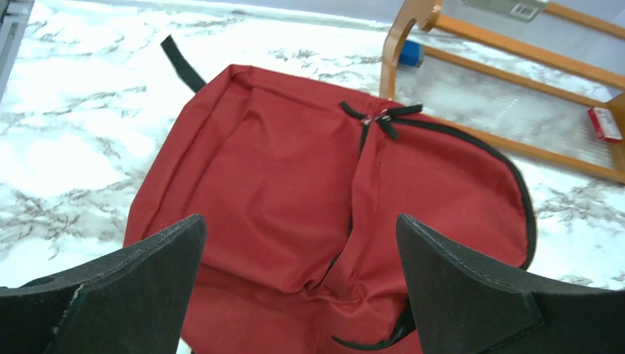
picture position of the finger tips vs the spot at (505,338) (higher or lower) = Higher.
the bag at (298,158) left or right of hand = Left.
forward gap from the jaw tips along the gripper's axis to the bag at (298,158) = 17.8 centimetres.
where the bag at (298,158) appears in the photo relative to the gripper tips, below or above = Above.
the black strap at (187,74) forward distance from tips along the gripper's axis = 34.8 centimetres.
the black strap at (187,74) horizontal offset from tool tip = 18.2 centimetres left.
